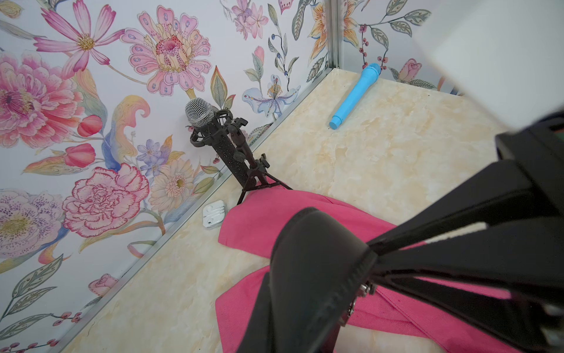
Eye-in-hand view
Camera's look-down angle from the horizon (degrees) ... 53 degrees
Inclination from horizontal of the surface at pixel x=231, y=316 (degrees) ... 9 degrees
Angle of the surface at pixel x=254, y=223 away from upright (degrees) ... 60 degrees
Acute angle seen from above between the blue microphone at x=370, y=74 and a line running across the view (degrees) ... 48 degrees
